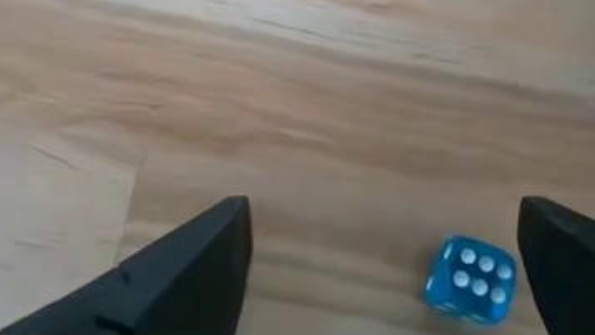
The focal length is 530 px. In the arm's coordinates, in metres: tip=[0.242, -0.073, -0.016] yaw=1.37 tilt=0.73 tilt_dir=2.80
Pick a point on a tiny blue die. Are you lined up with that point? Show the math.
Tiny blue die: at (471, 279)
Going straight down, the gripper lands at: (388, 219)
Offset right in the picture: about 0.016 m
Offset up in the picture: about -0.013 m
Picture right, in the arm's axes = (cos(yaw), sin(yaw)) = (cos(1.37), sin(1.37)) = (0.199, 0.980)
Picture up, in the arm's axes = (-sin(yaw), cos(yaw)) = (-0.980, 0.199)
Move = offset right * picture right + offset up * picture up = 0.016 * (0.199, 0.980) + (-0.013) * (-0.980, 0.199) = (0.016, 0.013) m
Goal = tip + move = (0.242, -0.073) + (0.016, 0.013) = (0.258, -0.060) m
Distance to move = sqrt(0.016^2 + 0.013^2) = 0.021 m
Lined up (within 0.02 m)? 0.021 >= 0.02, so no
